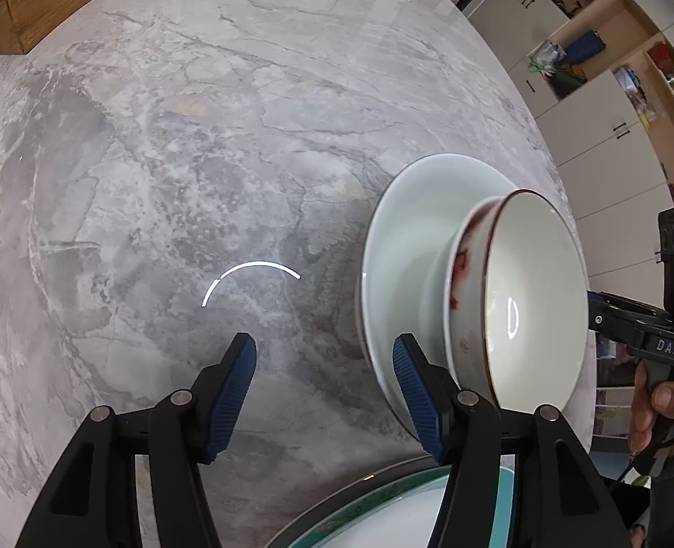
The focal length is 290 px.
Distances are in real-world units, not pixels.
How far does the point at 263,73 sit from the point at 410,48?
0.603 feet

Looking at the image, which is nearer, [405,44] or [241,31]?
[241,31]

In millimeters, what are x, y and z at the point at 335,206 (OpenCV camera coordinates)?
(-1, -40, 176)

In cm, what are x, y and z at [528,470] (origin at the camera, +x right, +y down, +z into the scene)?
(5.0, 5.1, 5.2)

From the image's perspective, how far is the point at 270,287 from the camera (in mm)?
154

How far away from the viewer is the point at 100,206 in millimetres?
126

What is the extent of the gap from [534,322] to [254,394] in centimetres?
17.3

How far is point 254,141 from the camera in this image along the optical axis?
165 millimetres

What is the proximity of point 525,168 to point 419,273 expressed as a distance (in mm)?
234

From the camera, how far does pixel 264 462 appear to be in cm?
13.3

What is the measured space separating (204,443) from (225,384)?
0.074 feet

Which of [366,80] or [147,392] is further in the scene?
[366,80]

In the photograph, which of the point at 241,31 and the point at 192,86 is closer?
the point at 192,86

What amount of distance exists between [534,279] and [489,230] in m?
0.088

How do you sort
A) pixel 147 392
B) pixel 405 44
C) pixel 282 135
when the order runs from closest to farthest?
pixel 147 392 < pixel 282 135 < pixel 405 44

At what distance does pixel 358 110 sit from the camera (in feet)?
0.653

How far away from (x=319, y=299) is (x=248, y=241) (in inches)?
1.97

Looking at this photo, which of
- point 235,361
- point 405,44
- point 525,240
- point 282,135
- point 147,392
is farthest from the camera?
point 405,44

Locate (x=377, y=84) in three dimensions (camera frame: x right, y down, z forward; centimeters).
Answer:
(3.6, -16.0, 21.4)

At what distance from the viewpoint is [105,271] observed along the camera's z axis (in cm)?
12.3

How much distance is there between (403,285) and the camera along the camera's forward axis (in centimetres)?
16.0

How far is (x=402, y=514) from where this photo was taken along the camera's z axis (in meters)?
0.148

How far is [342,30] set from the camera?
21.9 cm
